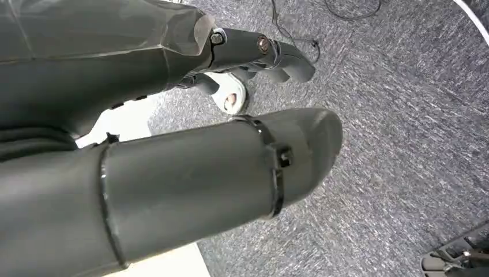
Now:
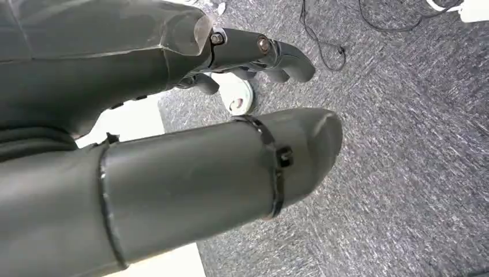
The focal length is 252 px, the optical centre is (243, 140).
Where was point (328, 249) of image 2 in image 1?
[331, 236]
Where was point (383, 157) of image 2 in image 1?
[368, 137]
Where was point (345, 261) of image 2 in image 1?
[349, 245]
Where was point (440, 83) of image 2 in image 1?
[408, 59]
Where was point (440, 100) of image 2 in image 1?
[411, 74]
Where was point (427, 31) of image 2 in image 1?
[388, 14]
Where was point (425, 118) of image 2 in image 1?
[400, 92]
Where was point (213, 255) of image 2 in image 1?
[220, 265]
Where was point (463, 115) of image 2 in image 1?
[433, 84]
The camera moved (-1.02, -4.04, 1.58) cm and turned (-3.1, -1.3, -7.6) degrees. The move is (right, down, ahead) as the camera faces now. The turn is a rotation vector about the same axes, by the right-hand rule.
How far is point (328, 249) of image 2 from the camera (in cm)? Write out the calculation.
Same point in image 1: (331, 236)
Lens distortion: small
Corrected for the turn = (331, 236) rotated by (3.1, 1.3, 7.6) degrees = (323, 232)
Disparity in y = 232 − 249 = -17 px
Pixels from centre = 232 − 140 = 92 px
Depth = (focal length × move down − pixels from centre × move ahead) / disparity = (252 × (-4.04) − 92 × 1.58) / (-17) = (-1018.08 − 145.36) / (-17) = -1163.44 / (-17) = 68.4 cm
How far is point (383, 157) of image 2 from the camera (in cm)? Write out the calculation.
Same point in image 1: (368, 137)
Lens distortion: small
Corrected for the turn = (368, 137) rotated by (3.1, 1.3, 7.6) degrees = (375, 140)
Disparity in y = 140 − 157 = -17 px
Pixels from centre = 140 − 140 = 0 px
Depth = (focal length × move down − pixels from centre × move ahead) / disparity = (252 × (-4.04) − 0 × 1.58) / (-17) = (-1018.08 − 0) / (-17) = -1018.08 / (-17) = 59.9 cm
